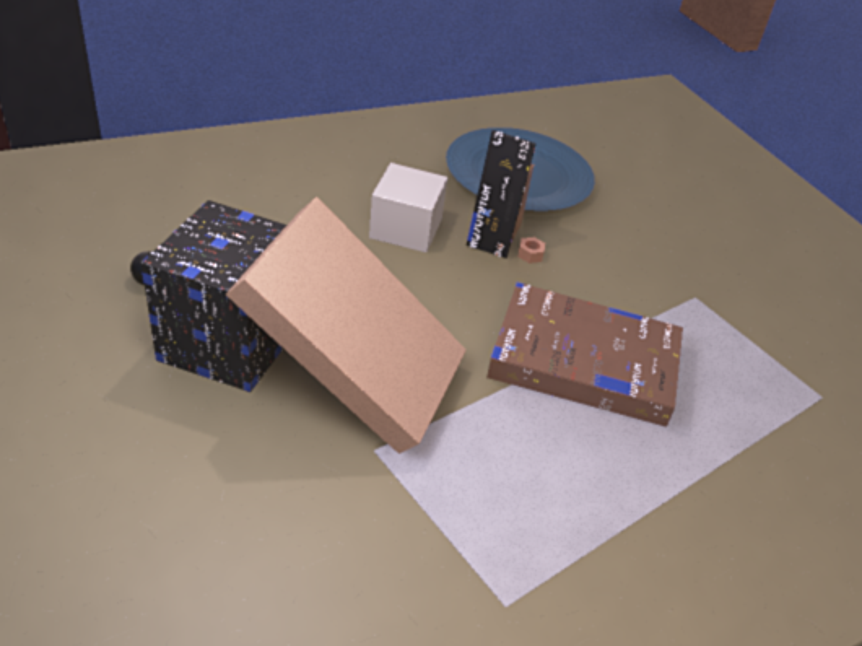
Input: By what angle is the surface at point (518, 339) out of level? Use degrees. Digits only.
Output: 0
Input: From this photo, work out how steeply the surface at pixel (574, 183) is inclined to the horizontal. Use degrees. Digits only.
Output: 13
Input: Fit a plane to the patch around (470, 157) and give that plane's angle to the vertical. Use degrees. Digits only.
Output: 74
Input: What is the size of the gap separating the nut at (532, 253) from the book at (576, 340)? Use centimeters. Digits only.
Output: 9
